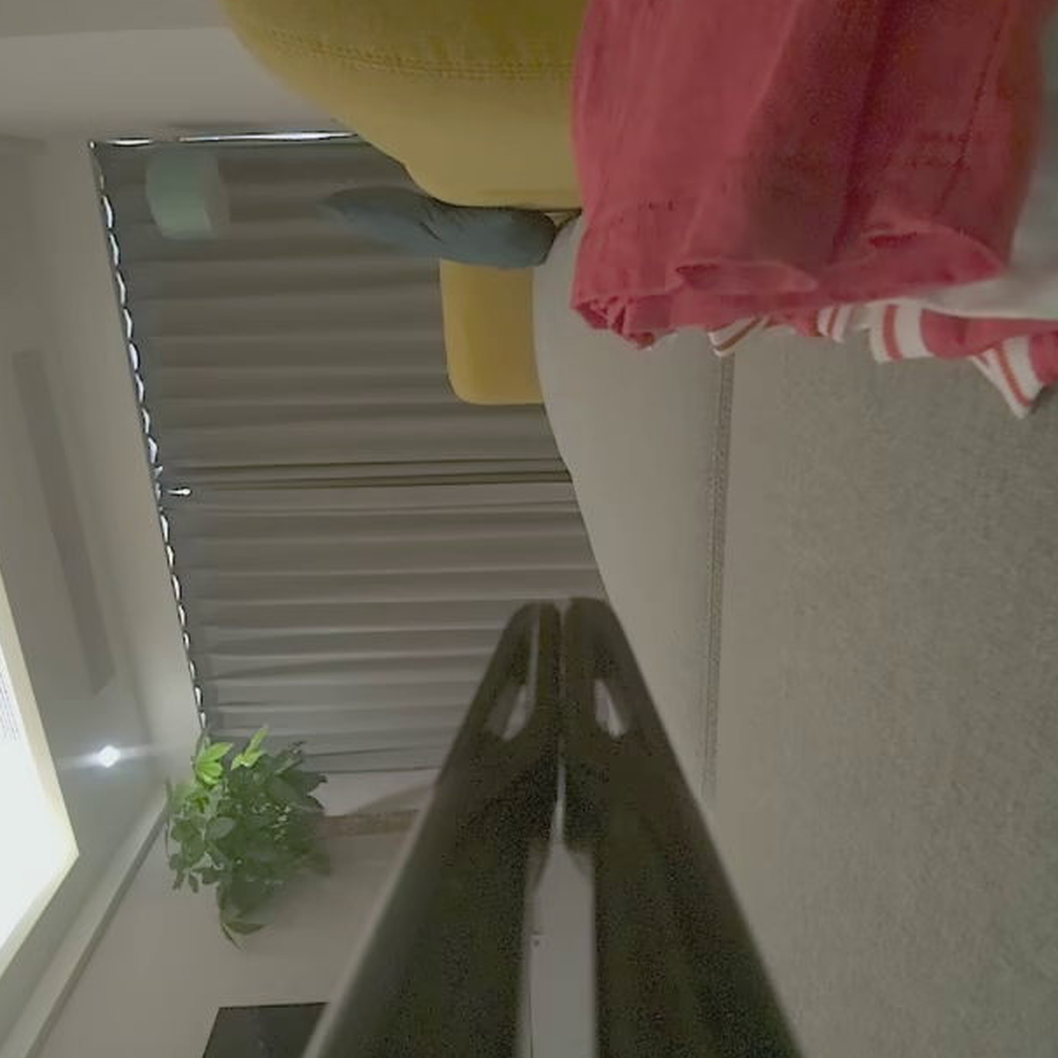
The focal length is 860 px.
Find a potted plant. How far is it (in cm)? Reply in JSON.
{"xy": [243, 828], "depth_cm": 348.2}
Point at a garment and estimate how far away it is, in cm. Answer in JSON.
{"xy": [817, 89], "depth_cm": 14.5}
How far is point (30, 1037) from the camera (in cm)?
284.8
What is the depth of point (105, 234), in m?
3.483
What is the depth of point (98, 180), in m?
3.414
